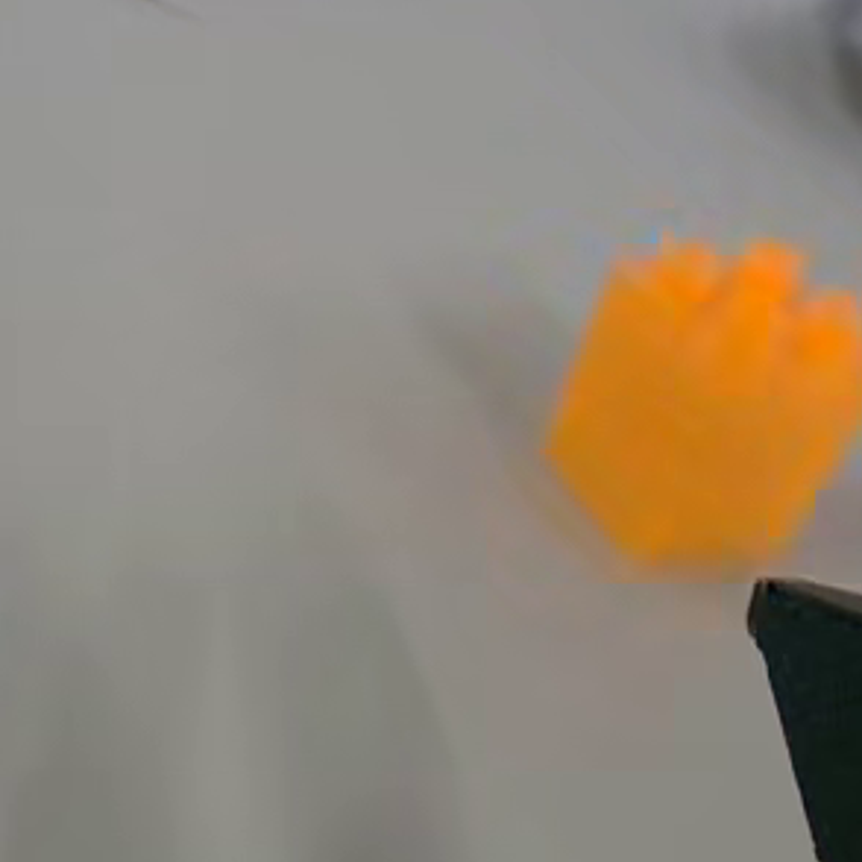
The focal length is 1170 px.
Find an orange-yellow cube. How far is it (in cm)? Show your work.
Pixel: (719, 391)
Edge pixels: (627, 551), (790, 249)
Apparent size = √((790 − 627)² + (551 − 249)²) = 343 px
True size ≈ 6.4 cm
Depth = focal length × true size ÷ apparent size = 1170 × 6.4 ÷ 343 = 21.8 cm
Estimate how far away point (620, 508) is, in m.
0.22
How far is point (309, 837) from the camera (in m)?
0.17
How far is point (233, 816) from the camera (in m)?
0.17
